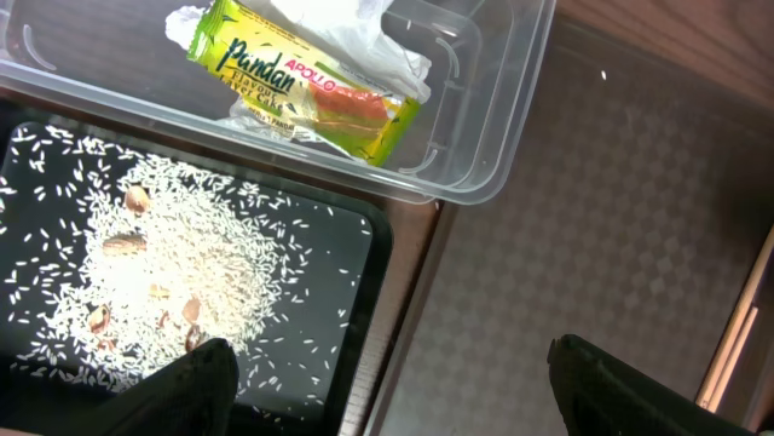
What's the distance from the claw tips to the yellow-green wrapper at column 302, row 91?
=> 19.7cm
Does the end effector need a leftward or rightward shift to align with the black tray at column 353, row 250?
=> left
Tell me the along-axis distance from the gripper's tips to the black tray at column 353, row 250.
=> 17.9cm
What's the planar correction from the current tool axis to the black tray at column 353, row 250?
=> 2.6cm to the left, then 7.6cm down
